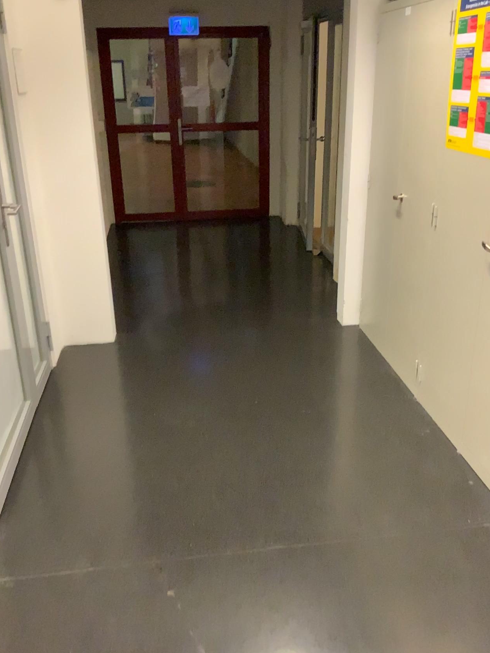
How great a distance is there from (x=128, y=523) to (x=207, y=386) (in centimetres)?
114

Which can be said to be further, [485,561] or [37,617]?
[485,561]

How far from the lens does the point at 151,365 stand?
3644mm

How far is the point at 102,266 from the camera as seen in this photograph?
3905mm

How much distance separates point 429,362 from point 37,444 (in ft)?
6.23

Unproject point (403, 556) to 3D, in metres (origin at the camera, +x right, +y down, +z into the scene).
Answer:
(0.55, 0.80, 2.19)

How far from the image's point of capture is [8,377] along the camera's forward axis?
274 centimetres

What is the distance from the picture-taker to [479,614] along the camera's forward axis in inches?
76.5

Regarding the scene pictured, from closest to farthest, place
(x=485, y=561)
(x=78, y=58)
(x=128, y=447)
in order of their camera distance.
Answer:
(x=485, y=561) → (x=128, y=447) → (x=78, y=58)

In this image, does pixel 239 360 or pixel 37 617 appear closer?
pixel 37 617

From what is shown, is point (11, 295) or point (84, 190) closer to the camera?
point (11, 295)

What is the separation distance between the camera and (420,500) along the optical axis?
8.07 ft

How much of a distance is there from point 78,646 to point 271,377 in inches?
72.8

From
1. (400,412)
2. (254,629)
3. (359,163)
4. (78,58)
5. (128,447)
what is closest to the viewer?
(254,629)

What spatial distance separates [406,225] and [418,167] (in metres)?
0.33

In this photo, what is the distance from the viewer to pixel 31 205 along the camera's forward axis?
131 inches

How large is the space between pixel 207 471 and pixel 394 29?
2.38m

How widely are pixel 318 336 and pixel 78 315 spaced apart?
1510mm

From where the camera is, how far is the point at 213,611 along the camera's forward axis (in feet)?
6.47

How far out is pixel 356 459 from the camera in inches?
107

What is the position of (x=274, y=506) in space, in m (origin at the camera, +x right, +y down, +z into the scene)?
(0.12, 0.71, 2.45)

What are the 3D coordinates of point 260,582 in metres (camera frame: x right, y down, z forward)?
(0.05, 0.85, 2.08)

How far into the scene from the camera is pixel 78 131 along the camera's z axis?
3.51 metres
